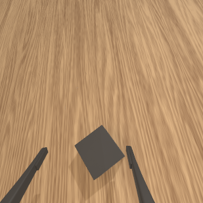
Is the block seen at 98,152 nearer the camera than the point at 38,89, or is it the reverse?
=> The block seen at 98,152.
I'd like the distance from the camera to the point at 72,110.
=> Approx. 20.9 cm.
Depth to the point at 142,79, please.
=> Approx. 20.5 cm.
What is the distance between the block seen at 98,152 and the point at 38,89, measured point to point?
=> Approx. 16.9 cm.
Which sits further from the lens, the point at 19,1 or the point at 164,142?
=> The point at 19,1.
